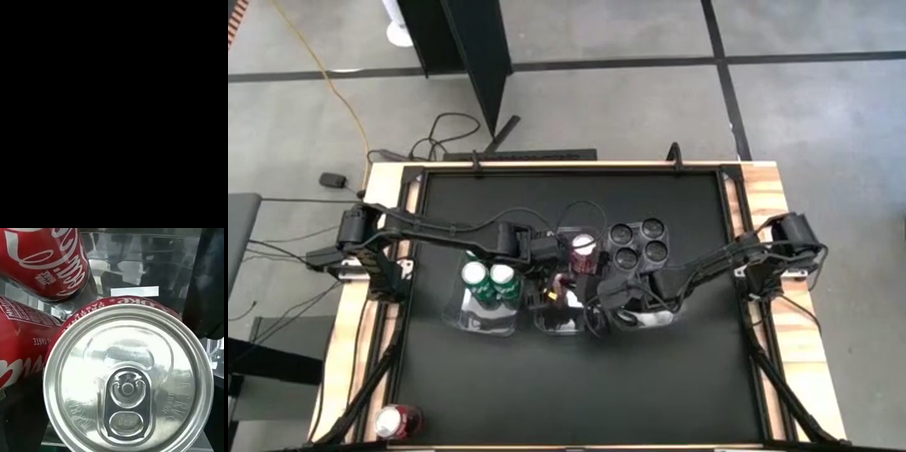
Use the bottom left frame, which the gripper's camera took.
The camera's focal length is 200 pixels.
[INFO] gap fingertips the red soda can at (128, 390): 42 mm
